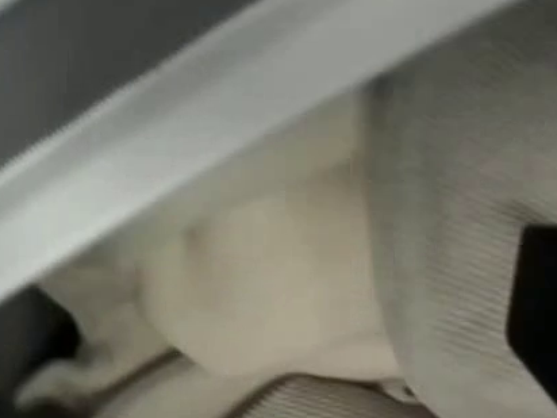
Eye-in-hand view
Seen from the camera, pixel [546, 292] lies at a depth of 162 millimeters.
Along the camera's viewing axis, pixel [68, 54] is 180 millimeters out.
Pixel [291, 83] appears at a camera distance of 195 millimeters.
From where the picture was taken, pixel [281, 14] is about 190 millimeters away.
